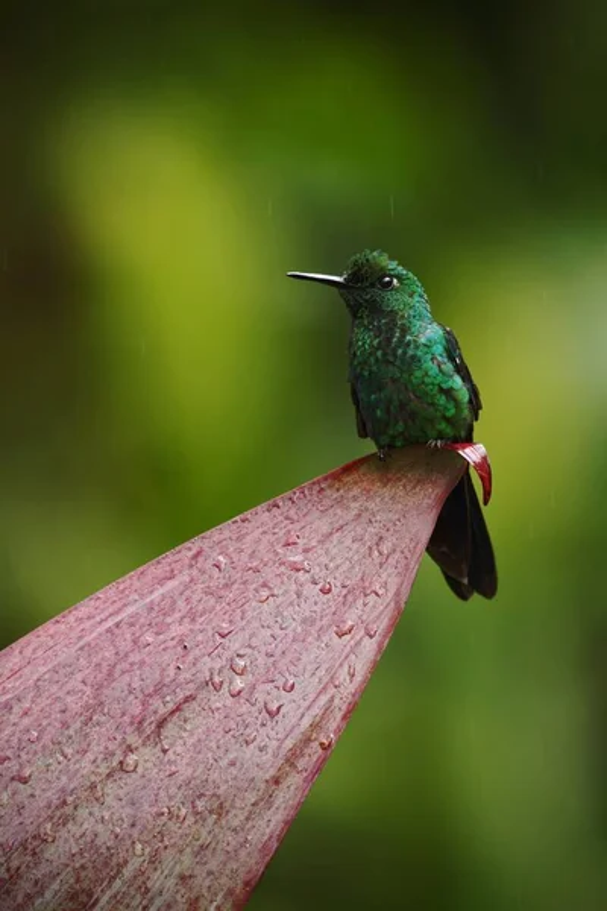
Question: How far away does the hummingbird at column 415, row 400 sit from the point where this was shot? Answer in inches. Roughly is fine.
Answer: 19 inches

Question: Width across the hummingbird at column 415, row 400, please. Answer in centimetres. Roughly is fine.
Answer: 3 centimetres

